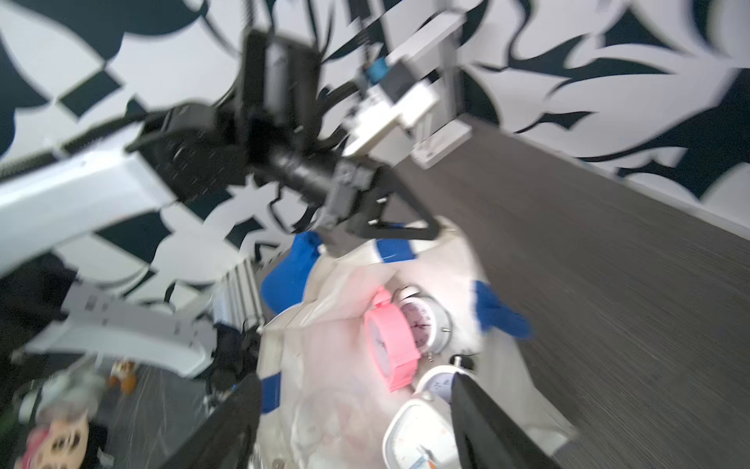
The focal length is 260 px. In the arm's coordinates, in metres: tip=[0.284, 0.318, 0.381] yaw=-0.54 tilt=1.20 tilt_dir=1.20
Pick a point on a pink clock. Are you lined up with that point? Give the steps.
Pink clock: pixel (390, 341)
Where the gripper would land if lowered vertically: (472, 451)
Gap right in the image ≈ -0.072 m
Gap up in the image ≈ 0.108 m
Image right, in the arm's axes = (cos(yaw), sin(yaw)) = (cos(-0.54), sin(-0.54)) = (0.858, -0.514)
Image up, in the arm's axes = (-sin(yaw), cos(yaw)) = (0.514, 0.858)
Move = gap right · image right + gap up · image up = -0.072 · (0.858, -0.514) + 0.108 · (0.514, 0.858) = (-0.006, 0.130) m
Target = tip + move = (0.284, 0.318) + (-0.006, 0.130) = (0.278, 0.448) m
Length of the move = √((-0.006)² + 0.130²) = 0.130 m
Lined up (within 0.02 m)? 0.130 ≥ 0.02, so no
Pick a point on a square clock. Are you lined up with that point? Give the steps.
Square clock: pixel (417, 439)
Where the gripper would land if lowered vertically: (472, 451)
Gap right in the image ≈ -0.038 m
Gap up in the image ≈ 0.004 m
Image right, in the arm's axes = (cos(yaw), sin(yaw)) = (cos(-0.54), sin(-0.54)) = (0.858, -0.514)
Image up, in the arm's axes = (-sin(yaw), cos(yaw)) = (0.514, 0.858)
Move = gap right · image right + gap up · image up = -0.038 · (0.858, -0.514) + 0.004 · (0.514, 0.858) = (-0.031, 0.023) m
Target = tip + move = (0.284, 0.318) + (-0.031, 0.023) = (0.253, 0.341) m
Length of the move = √((-0.031)² + 0.023²) = 0.039 m
Lined up (within 0.02 m)? 0.039 ≥ 0.02, so no
